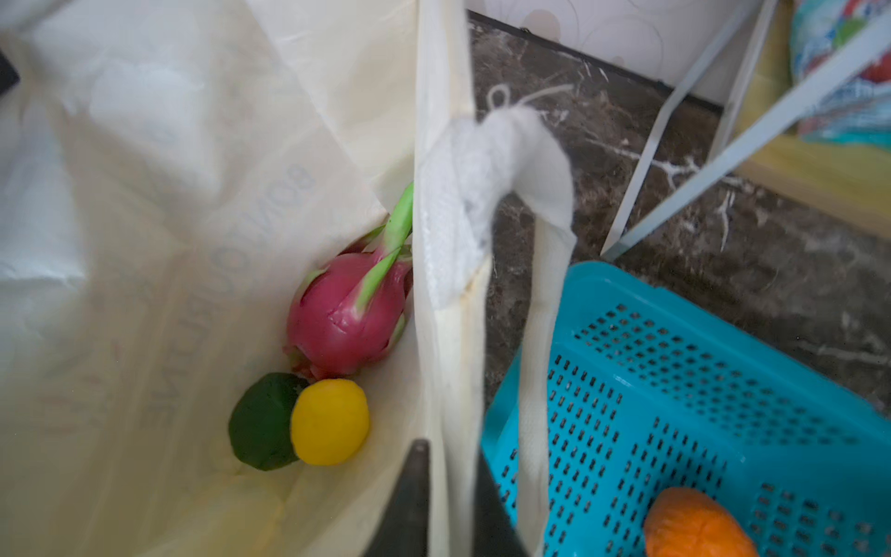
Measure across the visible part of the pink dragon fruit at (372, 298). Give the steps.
Real size ~ 7.7 cm
Edges: (335, 257), (402, 332)
Size in the image = sqrt((402 - 335)**2 + (332 - 257)**2) = 101 px
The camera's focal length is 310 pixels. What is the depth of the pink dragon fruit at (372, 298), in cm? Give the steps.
Depth = focal length * real size / size in the image = 310 * 7.7 / 101 = 23.6 cm
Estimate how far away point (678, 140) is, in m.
0.367
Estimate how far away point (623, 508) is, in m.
0.270
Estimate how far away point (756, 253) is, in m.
0.330
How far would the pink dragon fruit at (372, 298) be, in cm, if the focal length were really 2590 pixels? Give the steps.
Depth = focal length * real size / size in the image = 2590 * 7.7 / 101 = 197.5 cm
